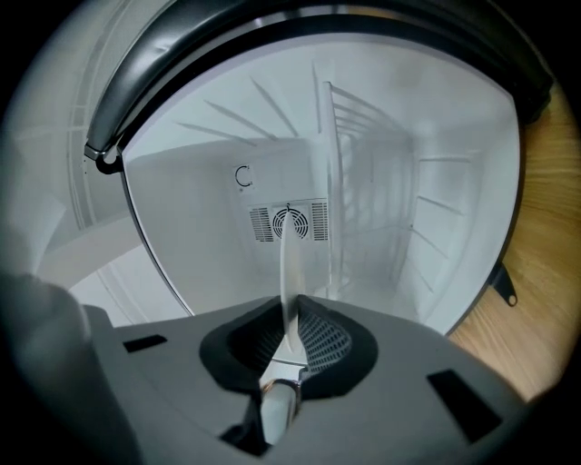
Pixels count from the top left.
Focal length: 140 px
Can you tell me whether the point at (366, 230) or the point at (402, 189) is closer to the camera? the point at (402, 189)
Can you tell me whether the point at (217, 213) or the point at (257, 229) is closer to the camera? the point at (217, 213)
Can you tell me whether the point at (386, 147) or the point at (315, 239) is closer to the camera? the point at (386, 147)
